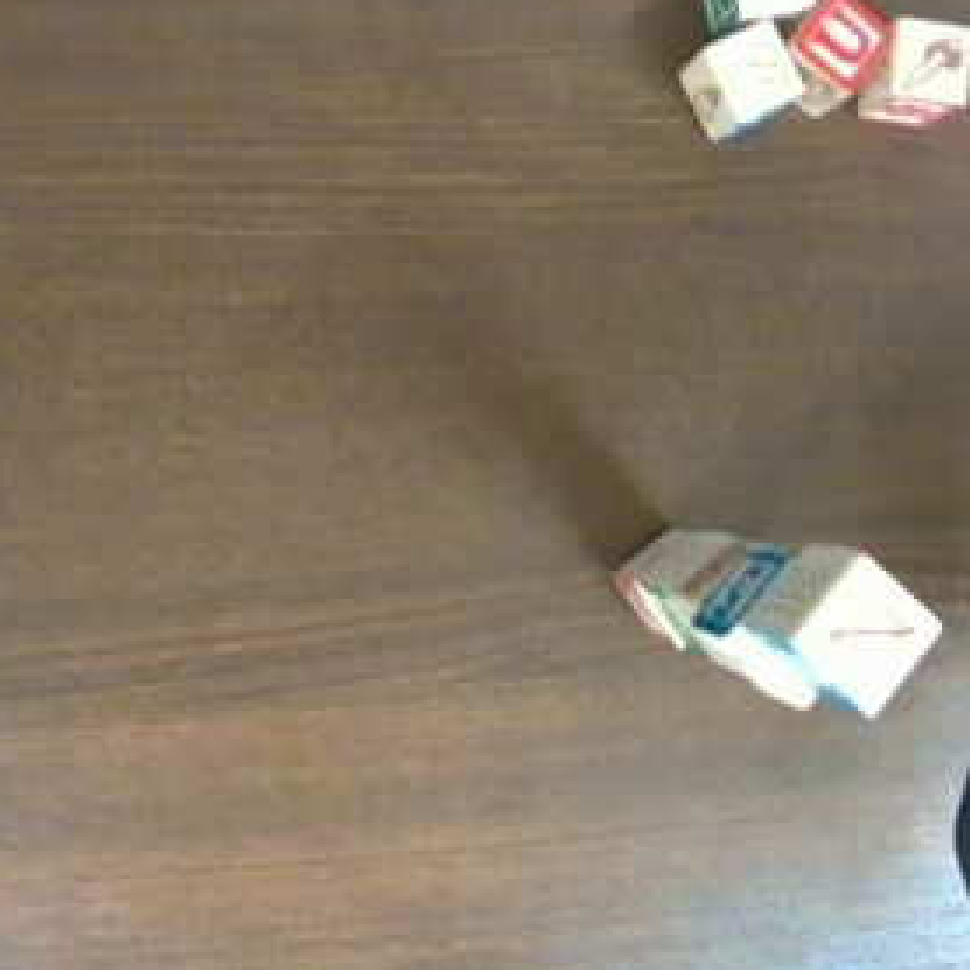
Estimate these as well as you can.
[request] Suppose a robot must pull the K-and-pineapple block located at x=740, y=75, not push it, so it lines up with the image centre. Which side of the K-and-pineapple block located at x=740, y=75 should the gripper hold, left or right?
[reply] left
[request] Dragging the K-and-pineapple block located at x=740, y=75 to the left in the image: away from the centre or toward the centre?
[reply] toward the centre
